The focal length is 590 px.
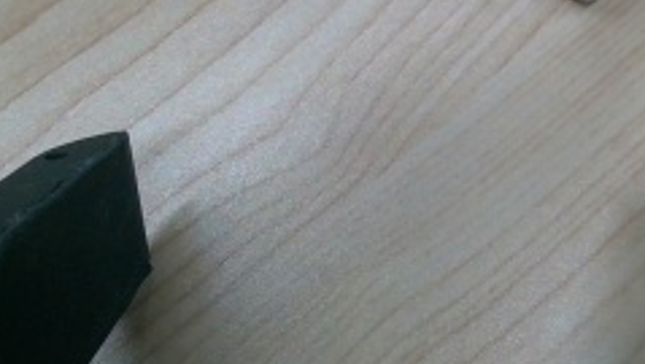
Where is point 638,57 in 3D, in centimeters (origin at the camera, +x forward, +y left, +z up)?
(10.6, -6.0, 2.4)

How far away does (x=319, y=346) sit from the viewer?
0.296 feet

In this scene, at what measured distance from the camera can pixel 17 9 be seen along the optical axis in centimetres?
11.8

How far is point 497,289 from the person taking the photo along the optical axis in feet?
0.30

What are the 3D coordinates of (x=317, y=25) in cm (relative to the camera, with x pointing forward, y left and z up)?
(11.3, 0.1, 3.0)

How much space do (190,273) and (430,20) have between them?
64mm

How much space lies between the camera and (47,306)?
68 mm

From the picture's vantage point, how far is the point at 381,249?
0.10 m

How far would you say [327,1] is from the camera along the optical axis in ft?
0.38

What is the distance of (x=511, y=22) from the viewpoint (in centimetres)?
11.0

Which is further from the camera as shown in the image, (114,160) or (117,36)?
(117,36)

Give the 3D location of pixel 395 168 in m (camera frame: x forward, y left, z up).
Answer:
(0.100, -0.013, 0.002)

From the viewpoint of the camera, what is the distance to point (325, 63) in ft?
0.36

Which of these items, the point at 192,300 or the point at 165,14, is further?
the point at 165,14

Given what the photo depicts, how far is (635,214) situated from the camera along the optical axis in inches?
3.71

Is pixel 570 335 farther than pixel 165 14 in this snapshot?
No

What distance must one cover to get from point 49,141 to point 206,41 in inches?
1.29

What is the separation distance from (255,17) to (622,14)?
7.2 centimetres
